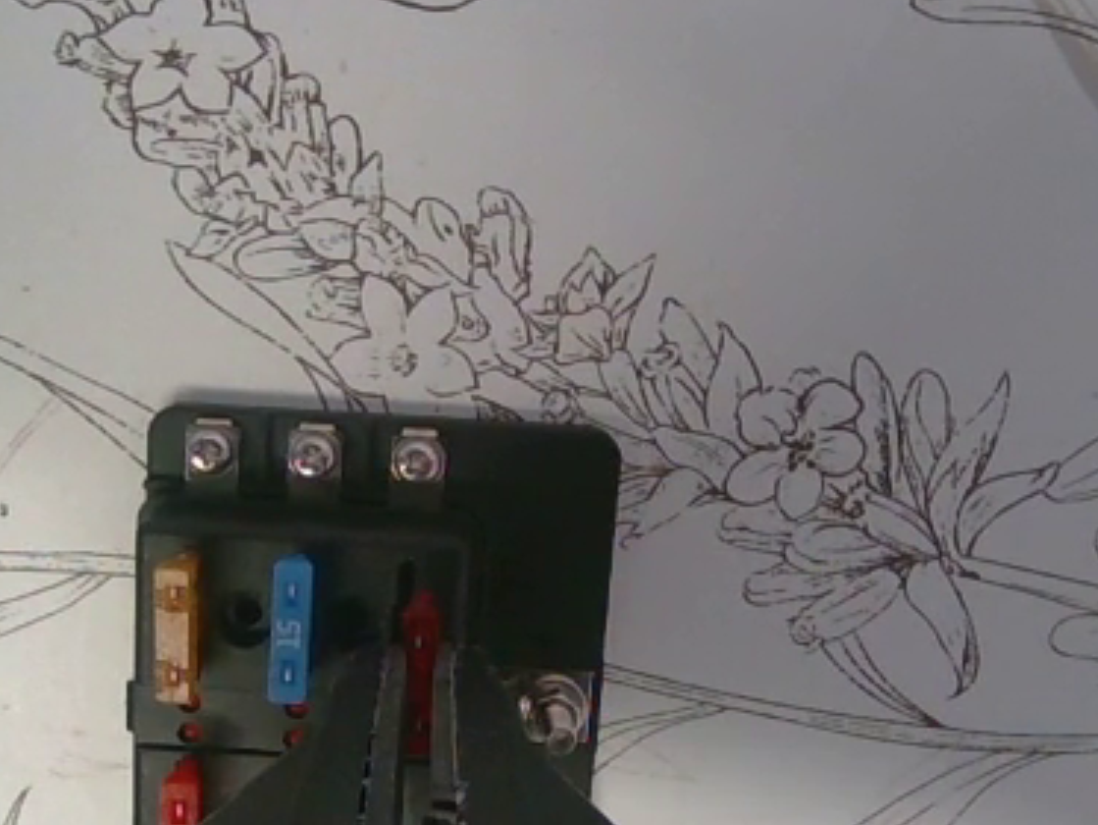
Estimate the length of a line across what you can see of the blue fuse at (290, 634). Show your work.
Physical size ≈ 2.0 cm
Endpoints: (288, 703), (294, 556)
Size in pixels = √((294 − 288)² + (703 − 556)²) = 147 px
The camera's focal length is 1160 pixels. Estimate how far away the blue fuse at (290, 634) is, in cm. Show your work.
Distance = focal length × physical size ÷ size in pixels = 1160 × 2.0 ÷ 147 = 15.8 cm
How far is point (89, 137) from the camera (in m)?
0.17
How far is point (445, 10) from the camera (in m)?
0.17
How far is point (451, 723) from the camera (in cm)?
11.3
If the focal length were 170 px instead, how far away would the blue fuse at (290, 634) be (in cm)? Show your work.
Distance = focal length × physical size ÷ size in pixels = 170 × 2.0 ÷ 147 = 2.3 cm
